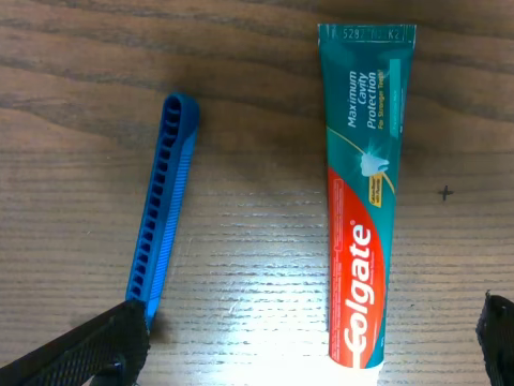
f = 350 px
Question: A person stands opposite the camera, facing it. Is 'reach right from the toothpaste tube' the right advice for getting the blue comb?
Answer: Yes

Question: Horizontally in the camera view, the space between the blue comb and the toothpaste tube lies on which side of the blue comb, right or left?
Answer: Right

